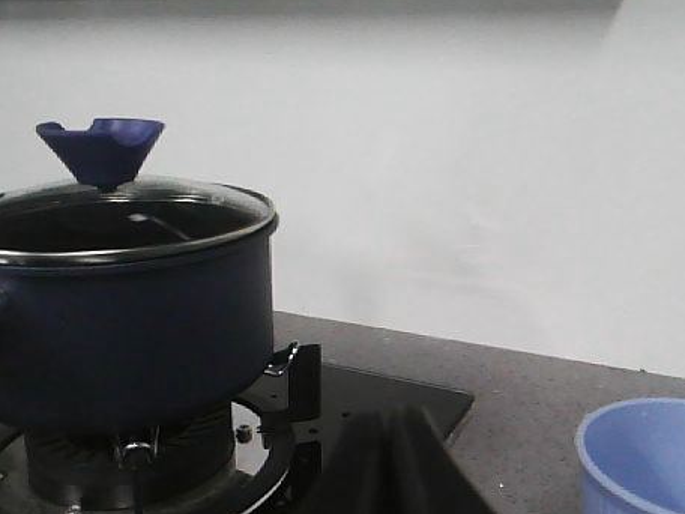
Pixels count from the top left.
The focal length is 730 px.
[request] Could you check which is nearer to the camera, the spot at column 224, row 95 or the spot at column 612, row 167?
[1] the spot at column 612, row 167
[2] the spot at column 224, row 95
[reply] 1
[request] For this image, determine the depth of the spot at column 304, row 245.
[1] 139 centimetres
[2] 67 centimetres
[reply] 2
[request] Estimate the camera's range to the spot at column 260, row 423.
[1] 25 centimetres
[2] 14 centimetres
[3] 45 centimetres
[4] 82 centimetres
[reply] 3
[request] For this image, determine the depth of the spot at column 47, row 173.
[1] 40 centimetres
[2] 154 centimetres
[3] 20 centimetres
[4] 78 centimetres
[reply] 4
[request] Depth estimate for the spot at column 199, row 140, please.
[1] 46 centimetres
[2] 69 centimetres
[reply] 2
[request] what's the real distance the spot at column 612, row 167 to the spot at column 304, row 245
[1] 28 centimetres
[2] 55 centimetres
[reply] 1
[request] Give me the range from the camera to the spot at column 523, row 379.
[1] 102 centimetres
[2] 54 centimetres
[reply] 2
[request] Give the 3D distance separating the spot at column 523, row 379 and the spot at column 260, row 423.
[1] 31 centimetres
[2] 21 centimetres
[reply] 2
